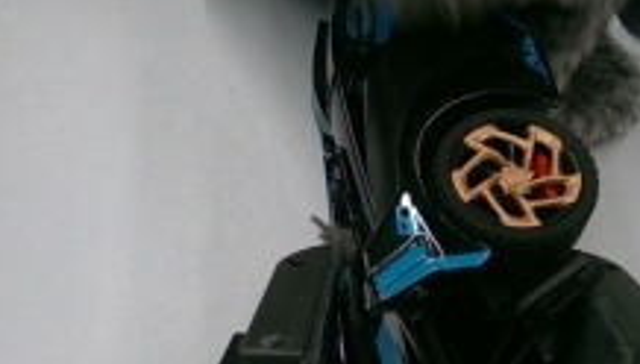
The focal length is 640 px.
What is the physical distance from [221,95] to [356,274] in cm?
10.1

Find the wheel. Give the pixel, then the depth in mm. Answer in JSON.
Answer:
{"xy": [512, 174], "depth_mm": 79}

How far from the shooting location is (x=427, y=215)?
3.17 inches

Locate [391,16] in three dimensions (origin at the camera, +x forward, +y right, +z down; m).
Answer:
(0.104, 0.012, -0.026)

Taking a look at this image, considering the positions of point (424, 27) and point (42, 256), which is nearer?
point (424, 27)

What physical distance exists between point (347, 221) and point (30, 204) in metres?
0.093

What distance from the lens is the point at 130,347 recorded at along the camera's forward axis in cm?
13.9

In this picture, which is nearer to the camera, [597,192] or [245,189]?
[597,192]

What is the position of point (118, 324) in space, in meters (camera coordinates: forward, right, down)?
(0.143, -0.044, 0.032)

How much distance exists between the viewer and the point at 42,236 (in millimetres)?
157

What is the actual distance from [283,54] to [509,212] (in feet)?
0.414

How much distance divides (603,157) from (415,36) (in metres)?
0.090

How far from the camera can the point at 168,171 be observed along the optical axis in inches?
6.60

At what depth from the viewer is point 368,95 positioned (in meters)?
0.100

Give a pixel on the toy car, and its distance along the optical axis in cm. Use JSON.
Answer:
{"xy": [441, 262], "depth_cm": 7.7}

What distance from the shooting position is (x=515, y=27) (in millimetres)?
99

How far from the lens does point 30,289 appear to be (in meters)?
0.149

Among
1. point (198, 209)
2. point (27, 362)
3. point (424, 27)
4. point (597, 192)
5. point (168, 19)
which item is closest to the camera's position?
point (597, 192)

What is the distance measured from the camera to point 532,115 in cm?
8.3
